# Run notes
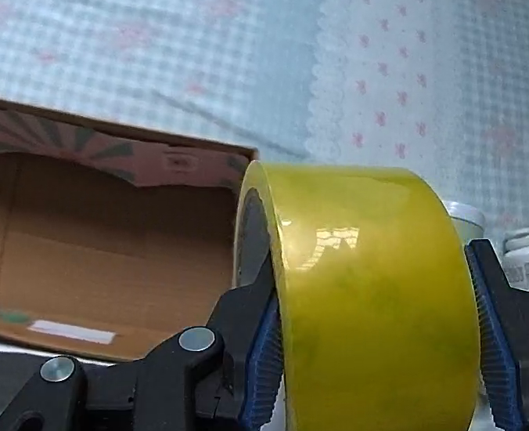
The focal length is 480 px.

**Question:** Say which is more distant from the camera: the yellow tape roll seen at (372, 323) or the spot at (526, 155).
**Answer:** the spot at (526, 155)

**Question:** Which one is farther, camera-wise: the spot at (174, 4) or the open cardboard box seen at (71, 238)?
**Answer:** the spot at (174, 4)

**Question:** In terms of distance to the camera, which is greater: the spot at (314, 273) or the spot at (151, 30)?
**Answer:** the spot at (151, 30)

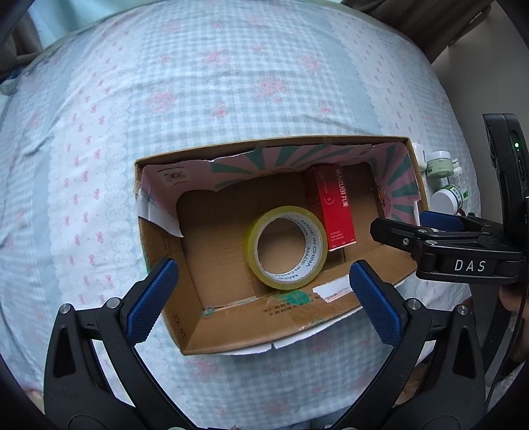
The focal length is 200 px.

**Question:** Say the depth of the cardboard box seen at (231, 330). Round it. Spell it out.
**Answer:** sixteen centimetres

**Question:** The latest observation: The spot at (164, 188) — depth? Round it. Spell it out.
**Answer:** nineteen centimetres

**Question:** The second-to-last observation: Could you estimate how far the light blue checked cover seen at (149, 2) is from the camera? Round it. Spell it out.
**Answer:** forty-eight centimetres

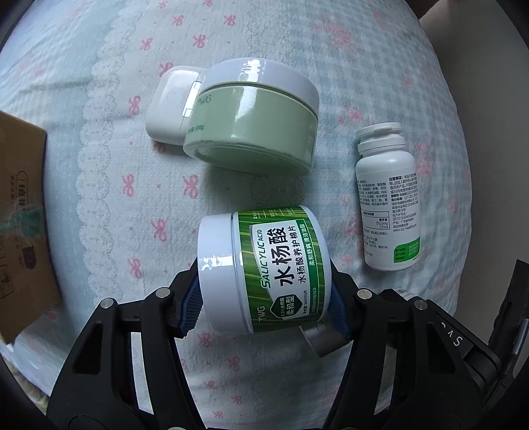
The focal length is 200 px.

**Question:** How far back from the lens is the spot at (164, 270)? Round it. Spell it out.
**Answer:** thirteen centimetres

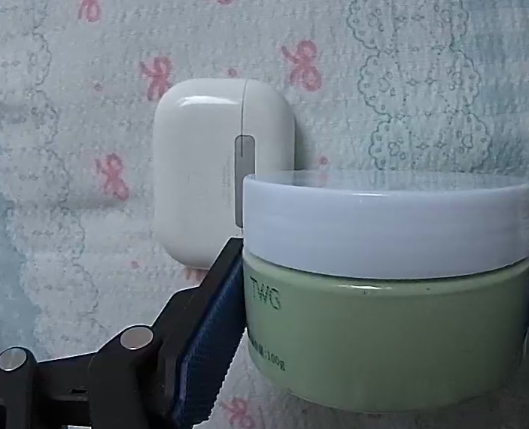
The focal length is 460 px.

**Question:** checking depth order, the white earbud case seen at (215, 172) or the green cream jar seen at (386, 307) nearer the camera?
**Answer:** the green cream jar

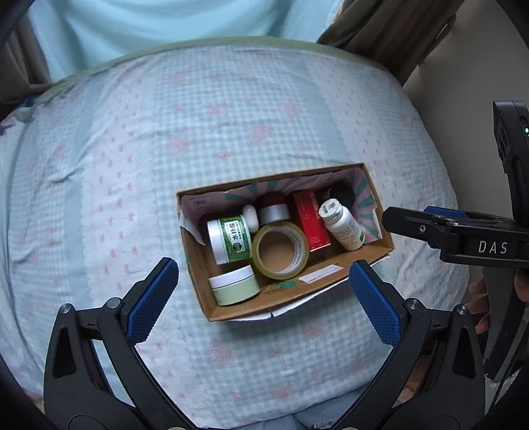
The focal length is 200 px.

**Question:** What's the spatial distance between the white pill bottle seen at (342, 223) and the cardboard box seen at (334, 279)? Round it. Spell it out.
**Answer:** ten centimetres

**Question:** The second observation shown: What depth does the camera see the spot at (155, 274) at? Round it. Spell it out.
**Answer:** nine centimetres

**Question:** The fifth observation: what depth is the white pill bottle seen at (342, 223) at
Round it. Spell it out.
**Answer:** thirty-two centimetres

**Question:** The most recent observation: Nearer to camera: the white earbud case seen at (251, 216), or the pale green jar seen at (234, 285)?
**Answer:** the pale green jar

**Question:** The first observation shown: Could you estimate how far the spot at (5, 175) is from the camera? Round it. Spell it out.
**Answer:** forty-two centimetres

